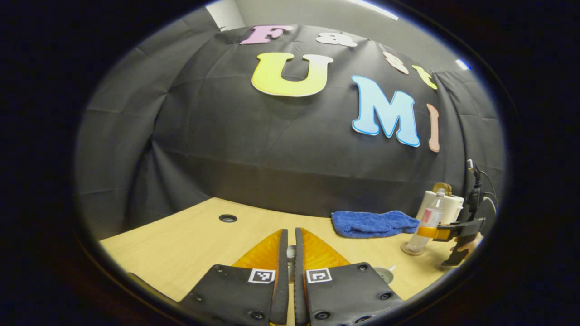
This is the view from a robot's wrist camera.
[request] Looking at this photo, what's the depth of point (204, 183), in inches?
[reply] 21.7 in
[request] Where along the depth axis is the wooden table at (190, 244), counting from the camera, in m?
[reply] 0.214 m
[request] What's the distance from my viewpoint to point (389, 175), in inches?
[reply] 19.0 in
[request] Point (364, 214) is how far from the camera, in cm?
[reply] 47.1 cm
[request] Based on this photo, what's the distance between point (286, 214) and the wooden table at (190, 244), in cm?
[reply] 36.1 cm
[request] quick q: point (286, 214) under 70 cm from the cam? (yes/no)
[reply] yes
